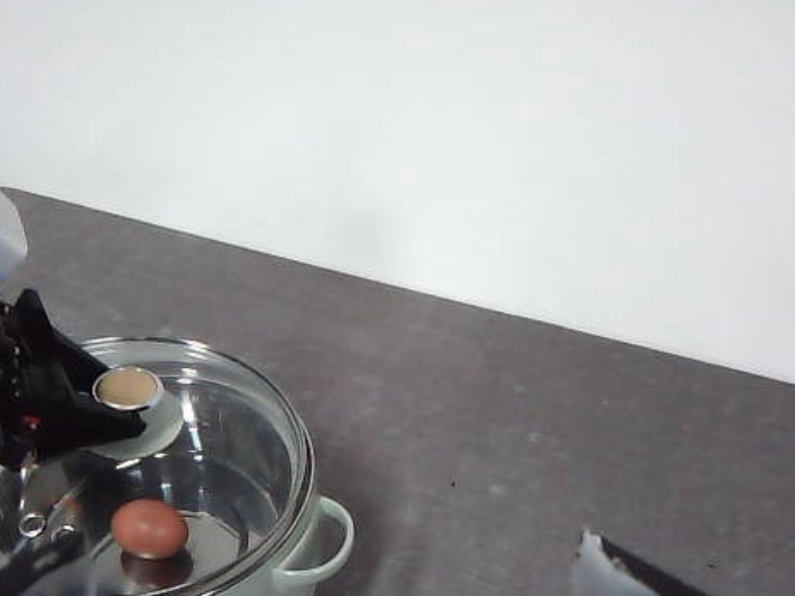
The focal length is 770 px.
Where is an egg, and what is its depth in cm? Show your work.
Pixel: (148, 528)
Edge pixels: (112, 529), (187, 529)
Span in pixels = 187 - 112 = 75 px
Actual span ≈ 5.4 cm
Depth = focal length · actual span / span in pixels = 770 · 5.4 / 75 = 55.4 cm
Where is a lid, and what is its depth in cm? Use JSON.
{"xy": [237, 471], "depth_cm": 62.8}
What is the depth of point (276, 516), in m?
0.585
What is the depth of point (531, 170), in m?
0.794
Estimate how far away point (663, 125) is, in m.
0.719
